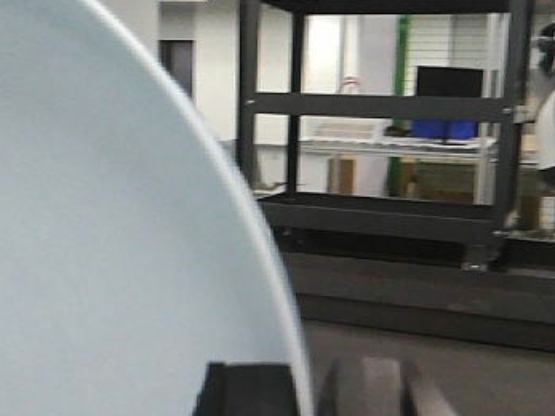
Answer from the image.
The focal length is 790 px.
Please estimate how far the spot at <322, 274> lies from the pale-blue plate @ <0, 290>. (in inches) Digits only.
41.1
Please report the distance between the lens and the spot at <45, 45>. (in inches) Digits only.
5.6
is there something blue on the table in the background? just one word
yes
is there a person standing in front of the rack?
no, nobody's there
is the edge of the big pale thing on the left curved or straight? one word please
curved
